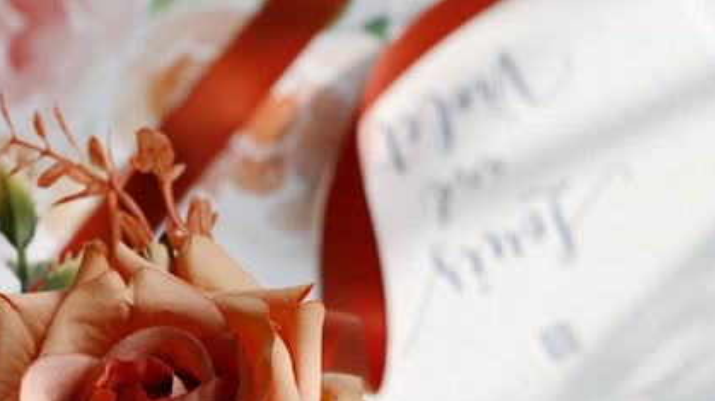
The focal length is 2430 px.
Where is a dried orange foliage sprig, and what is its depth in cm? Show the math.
Pixel: (110, 181)
Edges: (0, 110), (212, 227)
Span in the image = √((212 - 0)² + (227 - 110)²) = 242 px
Actual span ≈ 4.0 cm
Depth = focal length × actual span / span in the image = 2430 × 4.0 / 242 = 40.2 cm
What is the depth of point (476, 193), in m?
0.550
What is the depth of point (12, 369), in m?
0.383
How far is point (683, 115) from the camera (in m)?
0.548
